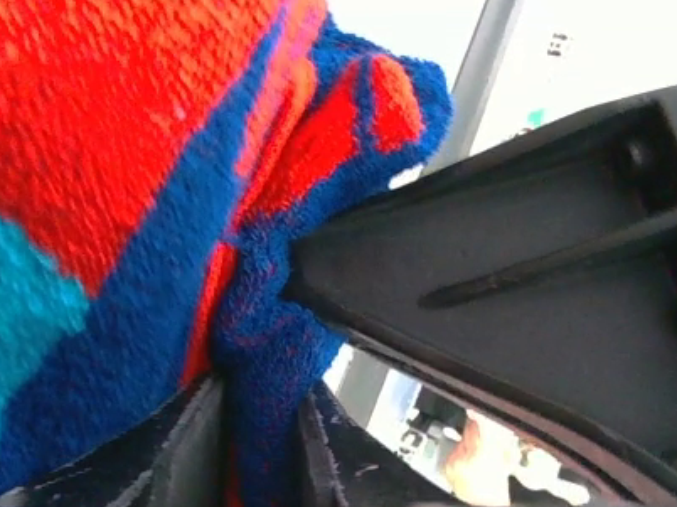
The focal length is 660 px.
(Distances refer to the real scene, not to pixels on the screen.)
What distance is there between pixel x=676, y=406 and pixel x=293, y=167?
~7.8 centimeters
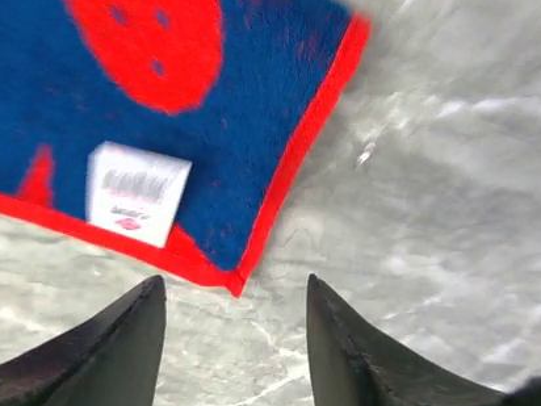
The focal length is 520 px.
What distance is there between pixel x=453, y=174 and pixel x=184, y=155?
~9.9 centimeters
